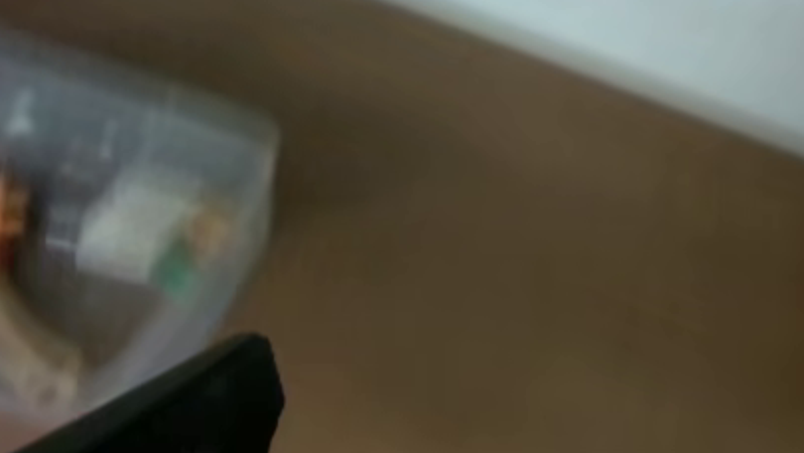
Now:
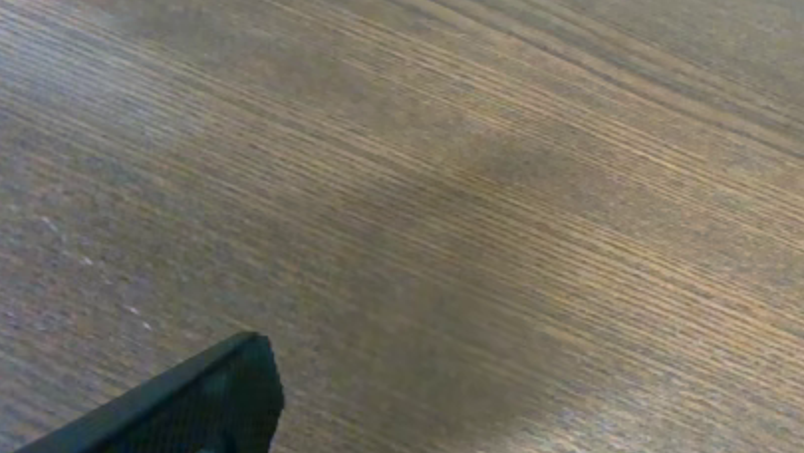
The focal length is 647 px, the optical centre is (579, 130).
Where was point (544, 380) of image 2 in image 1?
out of view
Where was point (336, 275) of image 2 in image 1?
out of view
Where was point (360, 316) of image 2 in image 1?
out of view
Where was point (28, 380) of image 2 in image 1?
out of view
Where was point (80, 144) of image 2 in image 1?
out of view
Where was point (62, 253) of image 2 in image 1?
out of view
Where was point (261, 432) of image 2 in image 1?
on the gripper
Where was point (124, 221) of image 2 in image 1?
out of view
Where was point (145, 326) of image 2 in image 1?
out of view
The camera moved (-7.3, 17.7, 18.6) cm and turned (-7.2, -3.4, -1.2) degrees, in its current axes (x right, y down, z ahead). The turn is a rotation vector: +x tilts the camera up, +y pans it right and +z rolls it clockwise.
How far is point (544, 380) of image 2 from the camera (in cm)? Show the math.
Match in image 1: out of view, so can't triangulate
Estimated depth ≈ 19.4 cm
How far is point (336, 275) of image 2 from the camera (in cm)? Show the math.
Match in image 1: out of view, so can't triangulate
Estimated depth ≈ 19.7 cm
